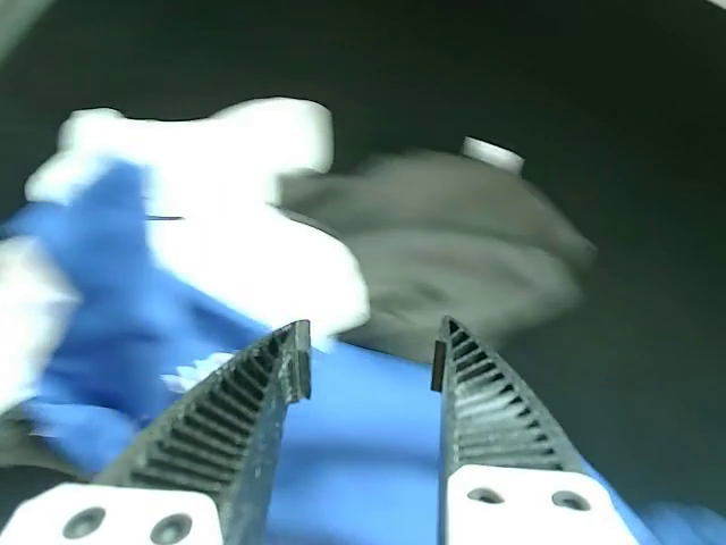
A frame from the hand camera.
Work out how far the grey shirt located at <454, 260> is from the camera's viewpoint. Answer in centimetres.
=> about 27.0 cm
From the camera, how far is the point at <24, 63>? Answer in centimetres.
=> about 33.3 cm
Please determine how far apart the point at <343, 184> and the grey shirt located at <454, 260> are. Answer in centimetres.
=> about 7.2 cm
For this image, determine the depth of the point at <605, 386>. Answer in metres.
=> about 0.265 m
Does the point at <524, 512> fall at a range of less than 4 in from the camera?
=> yes
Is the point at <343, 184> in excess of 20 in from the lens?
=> no
